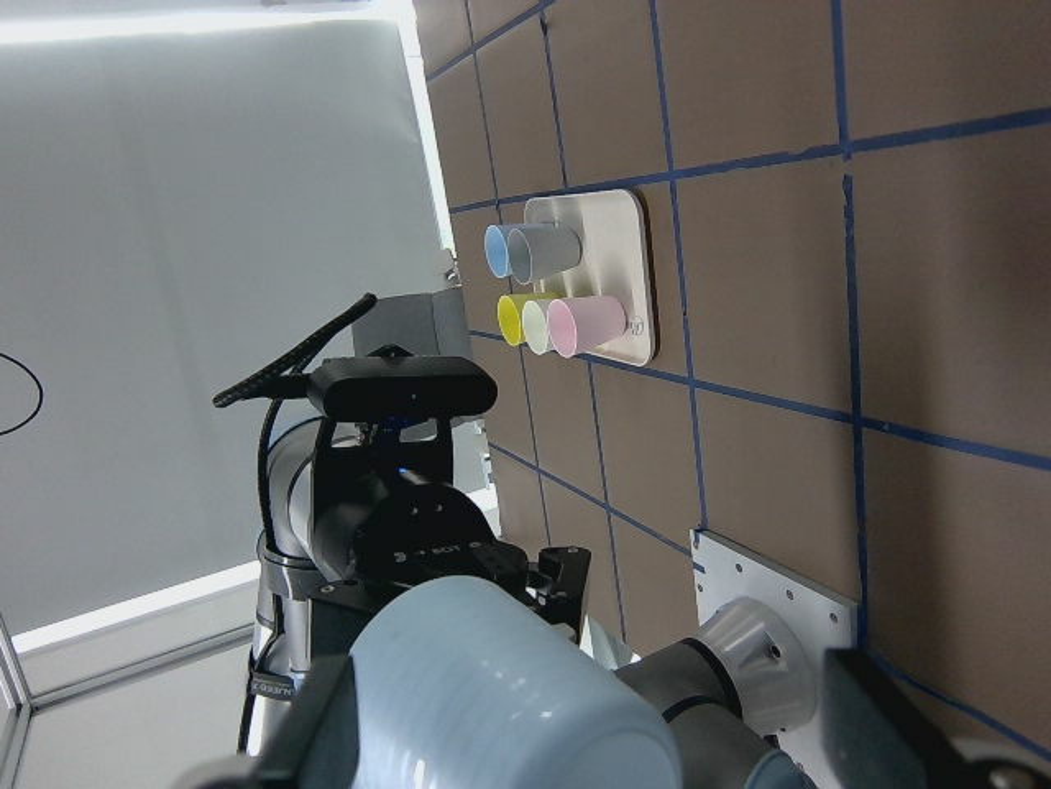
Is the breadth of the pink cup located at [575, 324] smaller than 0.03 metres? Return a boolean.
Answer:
False
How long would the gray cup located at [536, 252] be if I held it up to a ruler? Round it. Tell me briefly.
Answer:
That's around 0.10 metres.
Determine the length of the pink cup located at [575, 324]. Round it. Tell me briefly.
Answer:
It's 0.10 metres long.
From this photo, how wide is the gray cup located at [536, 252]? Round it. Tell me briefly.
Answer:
Looks like 0.07 metres.
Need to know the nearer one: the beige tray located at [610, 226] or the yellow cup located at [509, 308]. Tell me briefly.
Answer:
The beige tray is nearer the lens.
